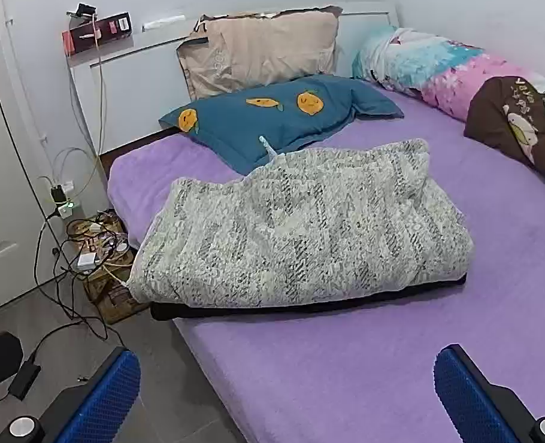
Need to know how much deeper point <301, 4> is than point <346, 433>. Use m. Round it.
1.3 metres
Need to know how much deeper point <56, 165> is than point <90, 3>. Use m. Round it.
0.2 metres
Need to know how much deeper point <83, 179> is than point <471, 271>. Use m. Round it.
0.9 metres
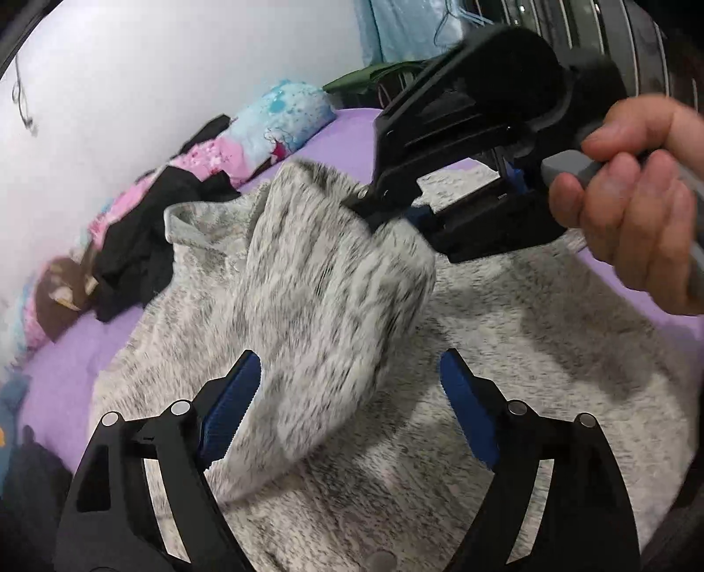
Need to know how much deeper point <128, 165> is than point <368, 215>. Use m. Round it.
0.7 metres
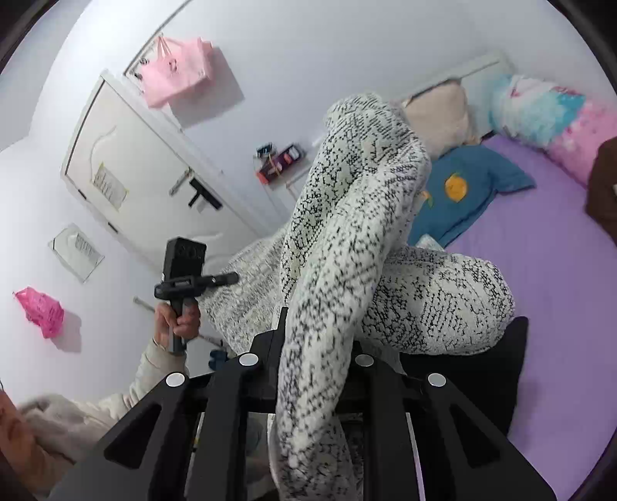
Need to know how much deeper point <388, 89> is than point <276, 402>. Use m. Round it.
0.8 metres
